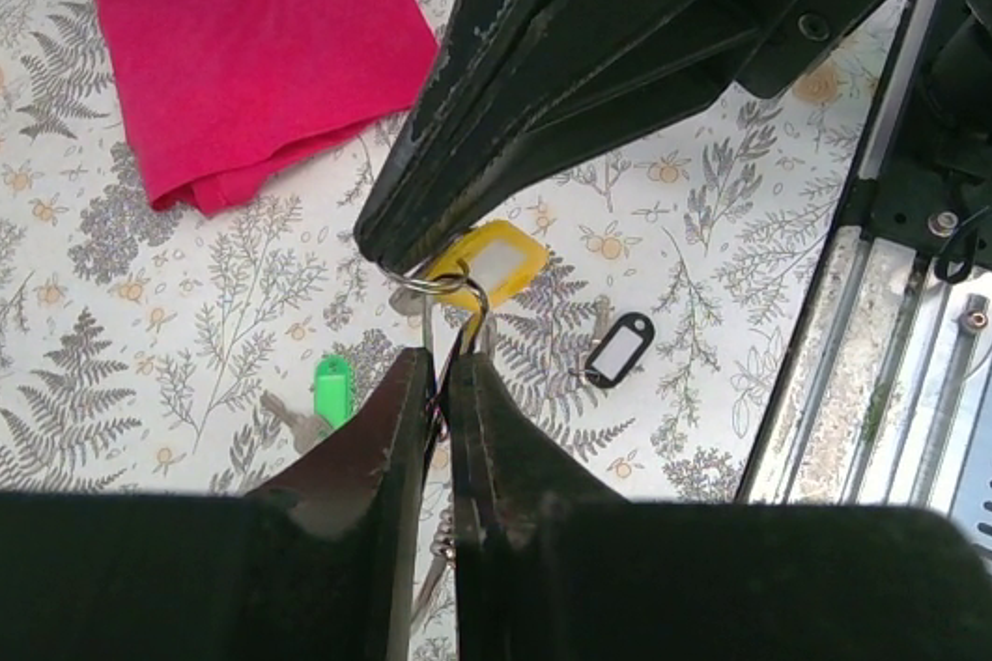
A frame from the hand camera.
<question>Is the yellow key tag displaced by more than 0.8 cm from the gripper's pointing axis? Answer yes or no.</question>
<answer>Yes</answer>
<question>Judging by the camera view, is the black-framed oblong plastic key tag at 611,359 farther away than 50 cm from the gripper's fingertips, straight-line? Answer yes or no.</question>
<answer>No</answer>
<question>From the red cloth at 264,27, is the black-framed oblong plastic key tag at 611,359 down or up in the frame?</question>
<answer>Down</answer>
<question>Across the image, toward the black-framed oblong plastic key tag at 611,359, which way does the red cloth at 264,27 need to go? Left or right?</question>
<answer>Right</answer>
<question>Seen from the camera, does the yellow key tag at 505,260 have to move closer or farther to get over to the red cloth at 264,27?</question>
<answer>Farther</answer>
